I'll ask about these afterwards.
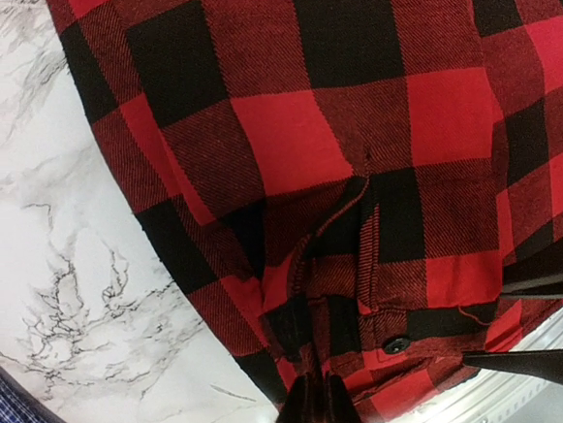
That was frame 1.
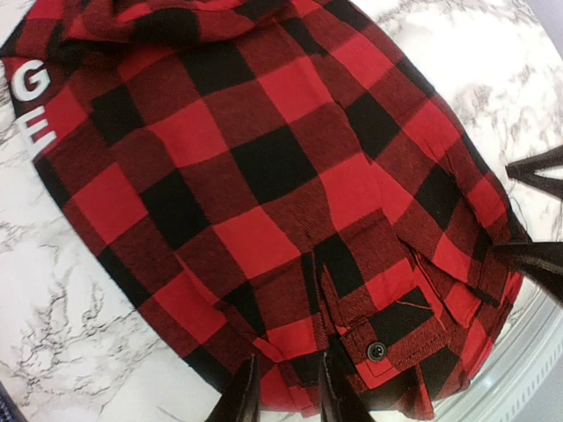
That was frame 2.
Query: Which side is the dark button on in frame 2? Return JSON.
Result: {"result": "right"}
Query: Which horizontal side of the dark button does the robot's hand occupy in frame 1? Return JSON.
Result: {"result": "left"}
